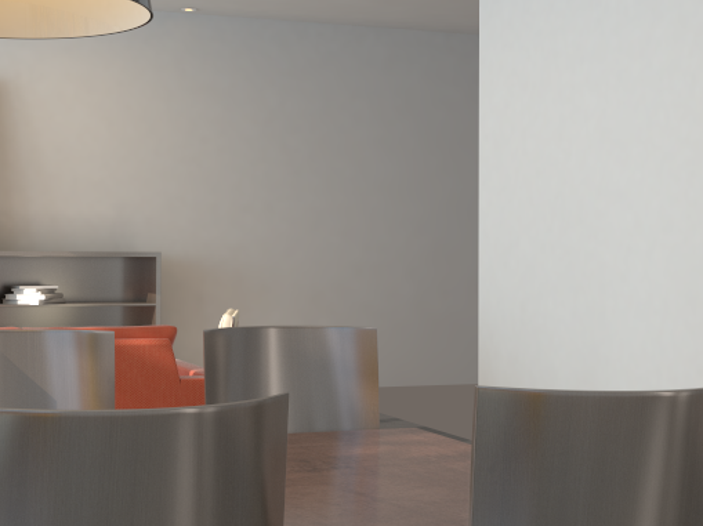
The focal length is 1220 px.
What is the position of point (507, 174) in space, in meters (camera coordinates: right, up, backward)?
(0.86, 0.49, -6.87)

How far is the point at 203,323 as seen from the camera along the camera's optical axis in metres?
10.1

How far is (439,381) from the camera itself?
433 inches

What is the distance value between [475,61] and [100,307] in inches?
160

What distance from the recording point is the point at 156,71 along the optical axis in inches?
391

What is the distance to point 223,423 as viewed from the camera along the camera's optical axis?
1.55 metres

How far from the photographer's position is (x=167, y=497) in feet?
4.98

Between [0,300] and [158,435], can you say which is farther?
[0,300]

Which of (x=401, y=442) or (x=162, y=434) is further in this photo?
(x=401, y=442)

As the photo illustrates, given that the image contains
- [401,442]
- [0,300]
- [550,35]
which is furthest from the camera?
[0,300]

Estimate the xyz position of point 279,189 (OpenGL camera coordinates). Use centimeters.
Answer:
(-61, 62, -1038)

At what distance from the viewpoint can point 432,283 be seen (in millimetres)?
10959

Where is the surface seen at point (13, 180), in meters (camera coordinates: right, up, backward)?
(-2.67, 0.65, -9.49)

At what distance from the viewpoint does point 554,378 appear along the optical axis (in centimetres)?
644

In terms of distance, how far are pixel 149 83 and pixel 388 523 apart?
27.1 ft

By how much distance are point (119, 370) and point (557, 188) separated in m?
2.61

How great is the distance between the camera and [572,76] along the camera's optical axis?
628cm

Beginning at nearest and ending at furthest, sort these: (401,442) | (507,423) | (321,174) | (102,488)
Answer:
(102,488), (507,423), (401,442), (321,174)

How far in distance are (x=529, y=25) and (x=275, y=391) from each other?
3969 millimetres

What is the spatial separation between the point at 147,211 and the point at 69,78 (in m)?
1.25

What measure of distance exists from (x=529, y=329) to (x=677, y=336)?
1223mm

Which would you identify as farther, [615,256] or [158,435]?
[615,256]

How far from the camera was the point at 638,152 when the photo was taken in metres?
5.79
